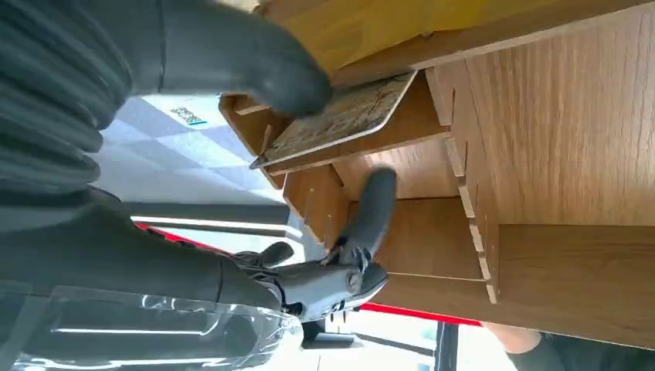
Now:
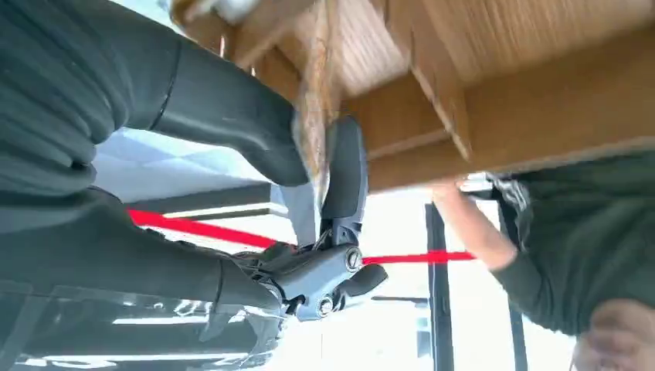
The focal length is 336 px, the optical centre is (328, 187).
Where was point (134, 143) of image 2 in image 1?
[166, 149]
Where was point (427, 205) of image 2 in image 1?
hidden
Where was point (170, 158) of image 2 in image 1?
[197, 168]
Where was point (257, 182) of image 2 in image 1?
[278, 203]
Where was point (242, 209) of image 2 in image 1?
[259, 227]
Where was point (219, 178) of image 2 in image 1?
[242, 194]
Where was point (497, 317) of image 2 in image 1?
out of view
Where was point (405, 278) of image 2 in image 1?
[413, 325]
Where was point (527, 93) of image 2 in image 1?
[576, 251]
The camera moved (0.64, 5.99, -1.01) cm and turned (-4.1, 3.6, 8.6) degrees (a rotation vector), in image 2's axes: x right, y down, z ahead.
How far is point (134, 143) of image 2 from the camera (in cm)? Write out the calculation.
Same point in image 1: (166, 149)
Lens distortion: small
Corrected for the turn = (166, 149) rotated by (4.1, -3.6, -8.6) degrees = (132, 150)
Parallax in y = 150 - 143 = 7 px, too small to triangulate
Estimated depth ≈ 242.0 cm
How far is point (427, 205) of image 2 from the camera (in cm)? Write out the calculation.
Same point in image 1: hidden, so can't triangulate
Estimated depth ≈ 338.9 cm
